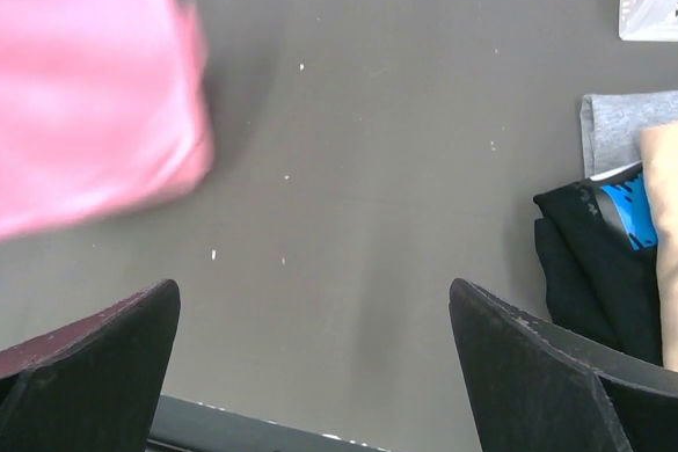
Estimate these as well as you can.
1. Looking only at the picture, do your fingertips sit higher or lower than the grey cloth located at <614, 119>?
lower
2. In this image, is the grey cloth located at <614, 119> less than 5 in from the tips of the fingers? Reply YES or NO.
NO
